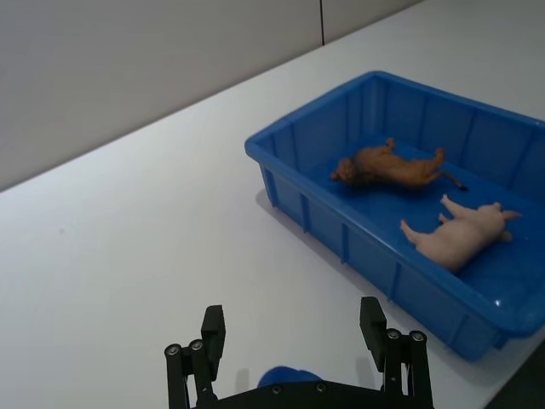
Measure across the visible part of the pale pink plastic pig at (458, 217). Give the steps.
Real size ≈ 5.1 cm
Edges: (445, 195), (478, 251)
Size in the image = sqrt((478 - 445)^2 + (251 - 195)^2) = 65 px
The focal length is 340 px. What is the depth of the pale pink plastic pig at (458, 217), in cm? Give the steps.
Distance = focal length * real size / size in the image = 340 * 5.1 / 65 = 26.7 cm
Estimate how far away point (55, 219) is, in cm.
36.1
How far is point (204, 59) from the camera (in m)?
0.502
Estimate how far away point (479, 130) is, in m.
0.294
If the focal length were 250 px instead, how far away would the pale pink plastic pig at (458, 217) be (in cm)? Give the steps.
Distance = focal length * real size / size in the image = 250 * 5.1 / 65 = 19.6 cm
